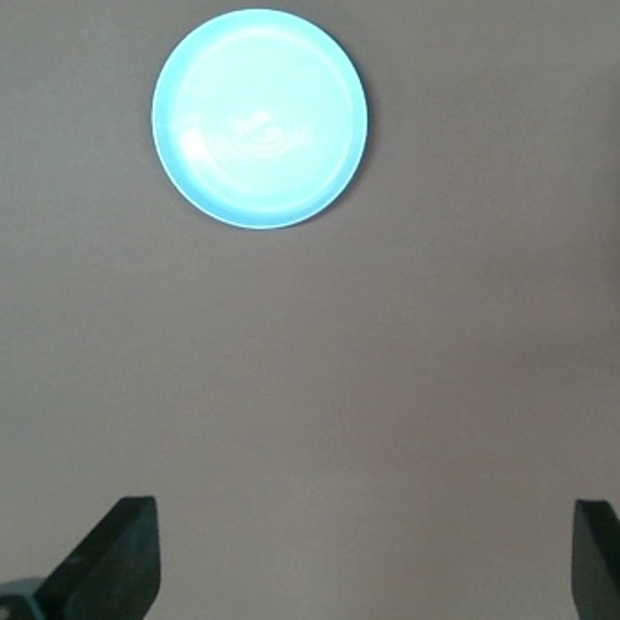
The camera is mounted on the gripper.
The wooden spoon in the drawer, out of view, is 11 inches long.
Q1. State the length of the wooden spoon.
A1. 11 inches

Q2. How far from the camera would you say the light blue plate at <260, 119> is in inches? Answer in JSON.
A2. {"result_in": 24.2}

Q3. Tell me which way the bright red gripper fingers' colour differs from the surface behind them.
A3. The fingers aren't red; they're black, darker than the surface.

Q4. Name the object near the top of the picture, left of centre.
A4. It is a round plate.

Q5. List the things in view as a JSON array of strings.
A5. ["light blue plate", "grey-brown surface", "two dark gripper fingers"]

